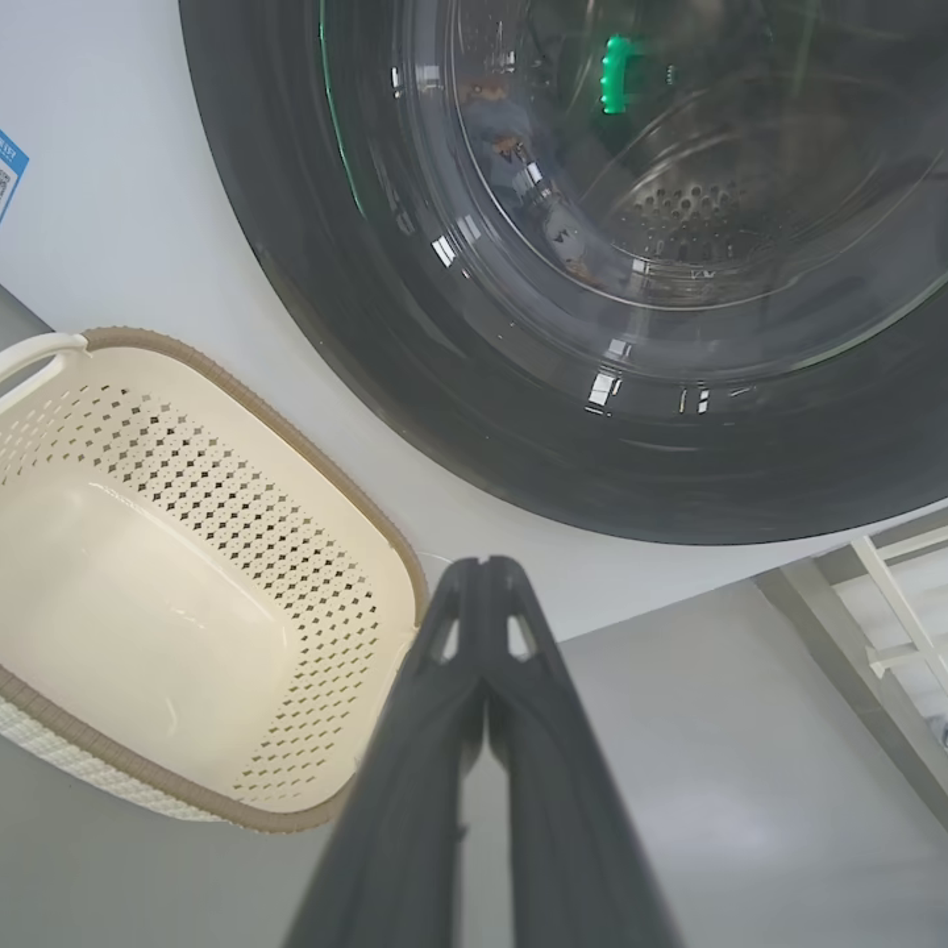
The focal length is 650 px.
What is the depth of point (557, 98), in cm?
31.9
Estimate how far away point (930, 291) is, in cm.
30.0
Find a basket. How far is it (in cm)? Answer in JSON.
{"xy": [154, 587], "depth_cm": 43.5}
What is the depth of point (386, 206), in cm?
32.5
